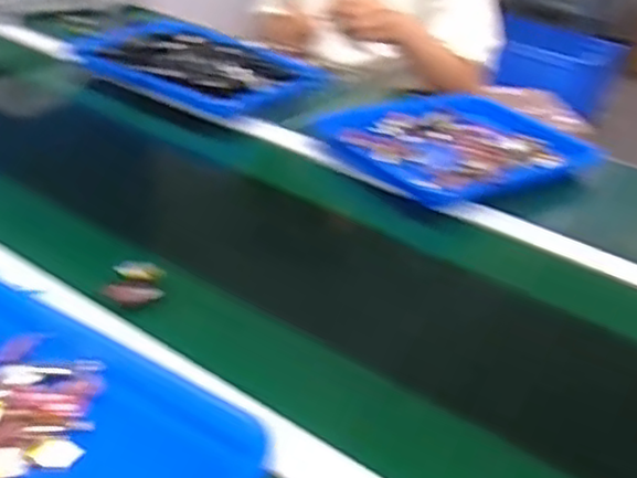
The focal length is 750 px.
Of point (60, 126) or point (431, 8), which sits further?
point (60, 126)

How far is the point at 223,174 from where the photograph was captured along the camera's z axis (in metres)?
1.429

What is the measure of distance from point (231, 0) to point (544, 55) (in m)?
1.091

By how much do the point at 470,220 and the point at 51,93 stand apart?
2.768ft

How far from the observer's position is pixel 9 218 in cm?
137.6

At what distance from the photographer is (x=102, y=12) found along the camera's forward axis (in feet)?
4.255

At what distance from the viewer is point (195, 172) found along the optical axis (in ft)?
4.667

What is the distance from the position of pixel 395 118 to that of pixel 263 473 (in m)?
0.641

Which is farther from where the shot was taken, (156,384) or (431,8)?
(431,8)

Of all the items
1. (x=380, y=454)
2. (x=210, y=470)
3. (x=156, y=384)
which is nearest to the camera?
(x=210, y=470)

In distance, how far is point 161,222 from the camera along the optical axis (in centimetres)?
144.7

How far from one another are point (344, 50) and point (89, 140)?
0.497 metres

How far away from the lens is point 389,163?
0.905 meters

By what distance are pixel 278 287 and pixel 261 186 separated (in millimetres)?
197

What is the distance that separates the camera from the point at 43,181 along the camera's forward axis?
1.383 m

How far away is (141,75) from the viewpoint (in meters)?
1.018

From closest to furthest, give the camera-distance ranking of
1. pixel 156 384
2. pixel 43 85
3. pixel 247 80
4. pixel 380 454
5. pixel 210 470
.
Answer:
pixel 210 470
pixel 156 384
pixel 247 80
pixel 380 454
pixel 43 85

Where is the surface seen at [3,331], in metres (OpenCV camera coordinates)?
(-0.246, 0.072, 0.586)

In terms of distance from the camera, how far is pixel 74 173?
4.574 feet

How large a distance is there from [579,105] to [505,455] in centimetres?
160.1

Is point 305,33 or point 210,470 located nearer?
point 210,470

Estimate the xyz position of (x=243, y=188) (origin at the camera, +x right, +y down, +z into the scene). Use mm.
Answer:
(-142, -96, 1424)

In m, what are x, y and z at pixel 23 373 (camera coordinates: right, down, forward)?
(-0.216, 0.099, 0.549)
